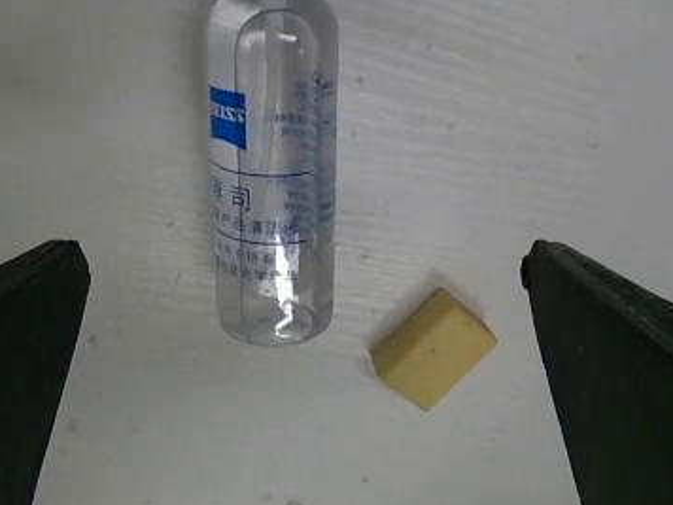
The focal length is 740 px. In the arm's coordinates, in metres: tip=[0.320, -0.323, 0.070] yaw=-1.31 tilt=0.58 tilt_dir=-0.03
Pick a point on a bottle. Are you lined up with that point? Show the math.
Bottle: pixel (273, 165)
Spot straight below the gripper: (286, 199)
Gap right in the picture ≈ -0.003 m
Gap up in the picture ≈ 0.008 m
Picture right, in the arm's axes = (cos(yaw), sin(yaw)) = (cos(-1.31), sin(-1.31)) = (0.258, -0.966)
Picture up, in the arm's axes = (-sin(yaw), cos(yaw)) = (0.966, 0.258)
Move = gap right × picture right + gap up × picture up = -0.003 × (0.258, -0.966) + 0.008 × (0.966, 0.258) = (0.007, 0.005) m
New position = tip + move = (0.320, -0.323) + (0.007, 0.005) = (0.327, -0.318) m
Length of the move = √(0.007² + 0.005²) = 0.009 m
Lined up (within 0.02 m)? 0.009 < 0.02, so yes
